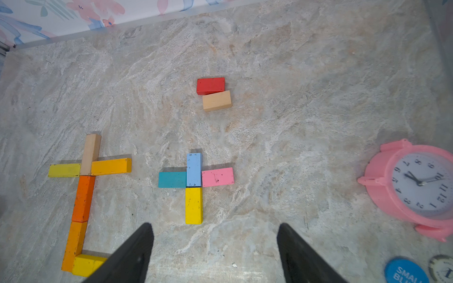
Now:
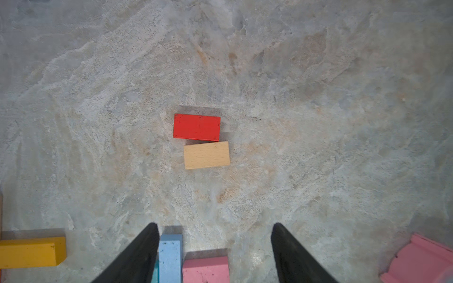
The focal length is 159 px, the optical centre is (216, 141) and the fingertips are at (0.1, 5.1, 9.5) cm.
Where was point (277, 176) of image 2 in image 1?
[265, 111]
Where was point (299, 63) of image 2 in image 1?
[274, 43]
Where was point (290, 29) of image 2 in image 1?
[266, 26]
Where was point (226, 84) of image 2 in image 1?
[228, 61]
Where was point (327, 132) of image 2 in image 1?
[298, 80]
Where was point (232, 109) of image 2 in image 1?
[232, 75]
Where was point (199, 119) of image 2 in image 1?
[211, 80]
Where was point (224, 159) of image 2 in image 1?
[227, 100]
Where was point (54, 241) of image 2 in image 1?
[126, 158]
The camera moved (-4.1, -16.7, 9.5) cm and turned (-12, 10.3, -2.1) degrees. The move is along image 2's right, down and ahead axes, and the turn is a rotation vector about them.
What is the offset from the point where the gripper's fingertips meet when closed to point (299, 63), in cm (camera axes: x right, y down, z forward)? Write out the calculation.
In image 1: (274, 43)
Lens distortion: small, but non-square pixels can throw off triangulation
Depth by eye ≈ 22.4 cm
Right of the camera ≈ 11.7 cm
Down from the camera ≈ -10.3 cm
From the fingertips = (right, down, depth) - fingertips = (11.7, -10.3, 22.4) - (0.1, 5.1, 9.5) = (11.6, -15.4, 12.9) cm
Would closing now pinch that exact spot? no
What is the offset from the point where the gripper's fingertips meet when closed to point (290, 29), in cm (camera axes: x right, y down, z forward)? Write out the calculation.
In image 1: (266, 26)
Lens distortion: small, but non-square pixels can throw off triangulation
Depth by eye ≈ 22.4 cm
Right of the camera ≈ 10.4 cm
Down from the camera ≈ -14.8 cm
From the fingertips = (right, down, depth) - fingertips = (10.4, -14.8, 22.4) - (0.1, 5.1, 9.5) = (10.3, -19.9, 12.9) cm
Would closing now pinch that exact spot? no
